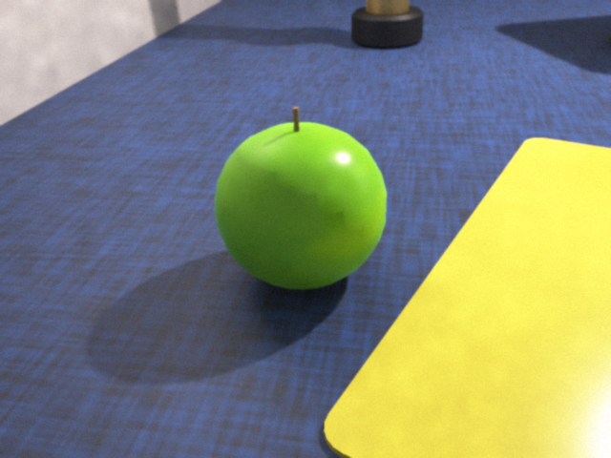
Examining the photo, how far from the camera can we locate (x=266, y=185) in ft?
0.746

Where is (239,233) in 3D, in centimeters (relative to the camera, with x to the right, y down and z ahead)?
(-2.7, 0.2, 23.6)

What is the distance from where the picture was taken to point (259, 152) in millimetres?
237

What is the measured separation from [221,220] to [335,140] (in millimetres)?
59

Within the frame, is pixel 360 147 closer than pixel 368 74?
Yes

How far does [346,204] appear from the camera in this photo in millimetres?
229

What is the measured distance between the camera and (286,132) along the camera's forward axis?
24.4 cm

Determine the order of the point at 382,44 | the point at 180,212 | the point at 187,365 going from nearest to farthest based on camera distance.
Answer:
the point at 187,365
the point at 180,212
the point at 382,44

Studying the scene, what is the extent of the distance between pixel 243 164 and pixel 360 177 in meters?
0.048

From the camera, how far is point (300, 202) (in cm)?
22.4

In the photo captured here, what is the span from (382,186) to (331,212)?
0.034 m

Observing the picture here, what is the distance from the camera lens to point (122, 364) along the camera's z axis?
0.754 feet

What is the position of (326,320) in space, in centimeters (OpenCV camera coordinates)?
(0.9, 3.9, 24.8)

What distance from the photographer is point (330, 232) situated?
228mm

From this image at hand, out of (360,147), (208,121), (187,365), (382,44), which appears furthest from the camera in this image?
(382,44)

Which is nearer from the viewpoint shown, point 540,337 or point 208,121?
point 540,337

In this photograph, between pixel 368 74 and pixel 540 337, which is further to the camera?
pixel 368 74

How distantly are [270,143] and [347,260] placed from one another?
0.058 metres

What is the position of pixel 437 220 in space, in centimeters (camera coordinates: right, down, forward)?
(7.2, -0.4, 31.6)

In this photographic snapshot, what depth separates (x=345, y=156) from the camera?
235mm

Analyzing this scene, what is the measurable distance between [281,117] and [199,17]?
47.0cm

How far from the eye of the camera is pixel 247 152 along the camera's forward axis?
0.790 feet

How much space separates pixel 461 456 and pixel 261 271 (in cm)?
10.5
